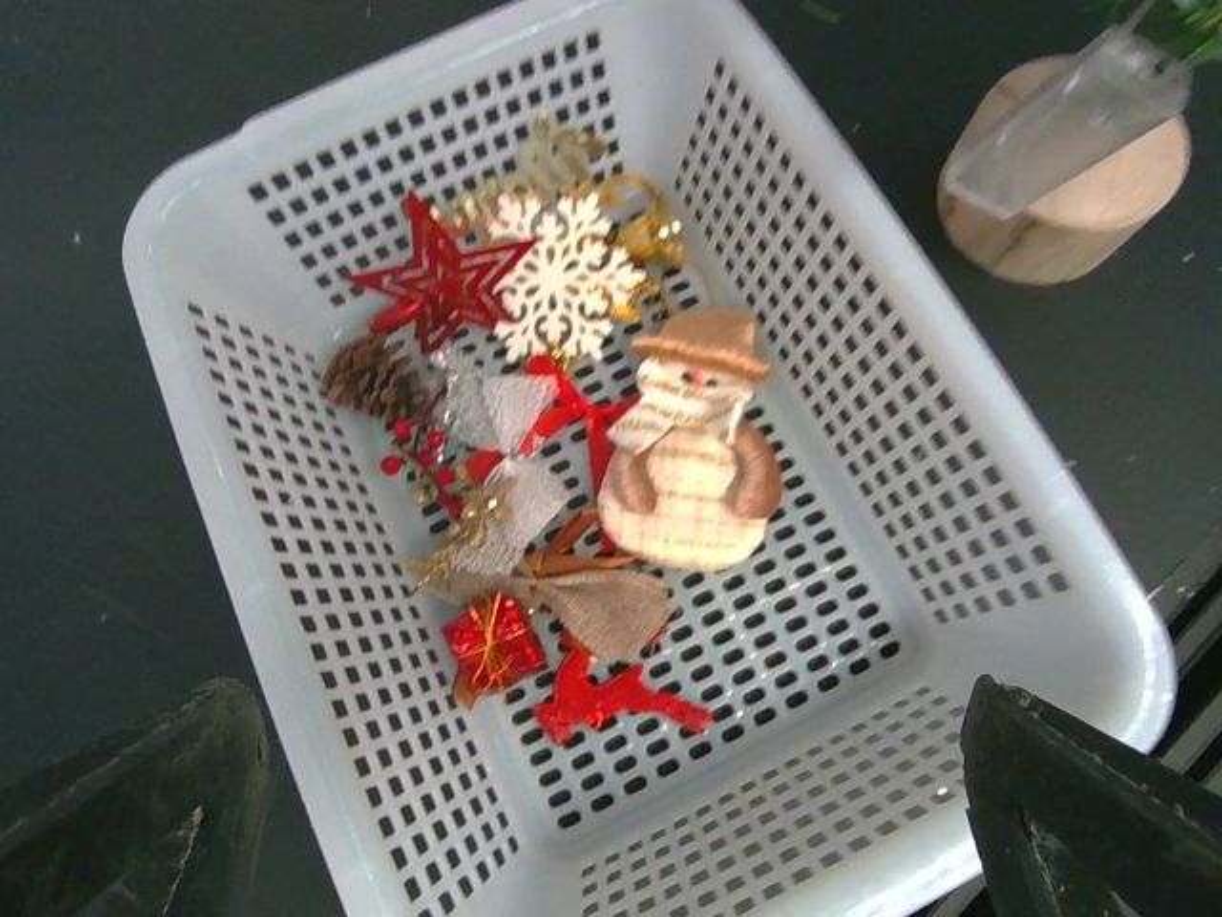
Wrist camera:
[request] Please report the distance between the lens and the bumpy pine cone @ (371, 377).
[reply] 34 cm
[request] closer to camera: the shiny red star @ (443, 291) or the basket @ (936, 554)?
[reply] The basket
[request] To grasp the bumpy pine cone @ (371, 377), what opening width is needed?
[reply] 4 cm
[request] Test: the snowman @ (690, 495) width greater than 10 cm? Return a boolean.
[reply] False
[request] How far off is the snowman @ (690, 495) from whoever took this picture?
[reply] 34 cm
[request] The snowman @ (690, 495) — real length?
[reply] 13 cm
